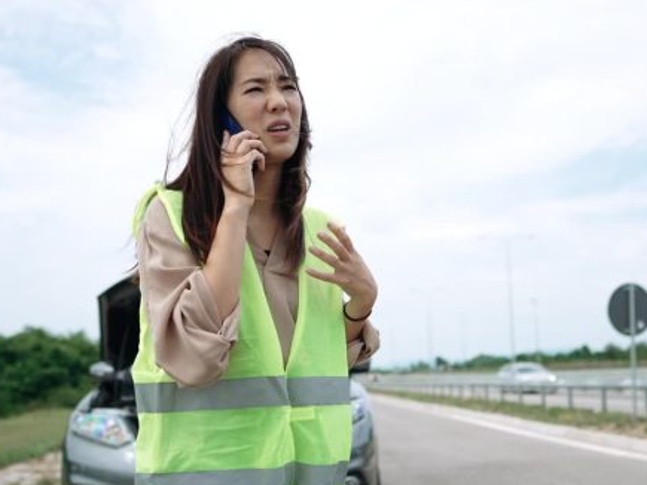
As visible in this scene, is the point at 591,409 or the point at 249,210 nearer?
the point at 249,210

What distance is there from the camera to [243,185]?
1688 millimetres

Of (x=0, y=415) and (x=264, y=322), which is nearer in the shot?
(x=264, y=322)

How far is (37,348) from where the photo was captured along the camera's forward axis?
32.5 m

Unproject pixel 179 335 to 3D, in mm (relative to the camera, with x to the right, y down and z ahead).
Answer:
(-249, 161, 1539)

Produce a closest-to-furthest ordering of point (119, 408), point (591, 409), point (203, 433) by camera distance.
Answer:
point (203, 433), point (119, 408), point (591, 409)

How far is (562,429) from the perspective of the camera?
14681mm

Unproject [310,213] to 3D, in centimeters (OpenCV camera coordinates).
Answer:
(-3, -7, 204)

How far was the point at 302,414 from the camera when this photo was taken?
5.65ft

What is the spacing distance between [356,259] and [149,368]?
0.48 metres

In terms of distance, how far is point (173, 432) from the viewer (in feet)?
5.30

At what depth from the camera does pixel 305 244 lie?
6.27 ft

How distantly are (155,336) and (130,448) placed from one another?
4382 mm

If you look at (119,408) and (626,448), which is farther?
(626,448)

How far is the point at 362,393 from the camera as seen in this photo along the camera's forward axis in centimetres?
678

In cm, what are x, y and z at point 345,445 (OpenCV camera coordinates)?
(5, 42, 181)

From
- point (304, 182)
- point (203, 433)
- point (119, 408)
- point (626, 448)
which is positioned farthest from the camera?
point (626, 448)

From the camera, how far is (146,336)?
5.55 feet

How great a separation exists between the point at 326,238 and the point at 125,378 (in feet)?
16.9

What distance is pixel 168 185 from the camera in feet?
6.17

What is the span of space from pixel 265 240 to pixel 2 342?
32765 mm

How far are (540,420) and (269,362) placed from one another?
637 inches

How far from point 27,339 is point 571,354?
52.8 meters
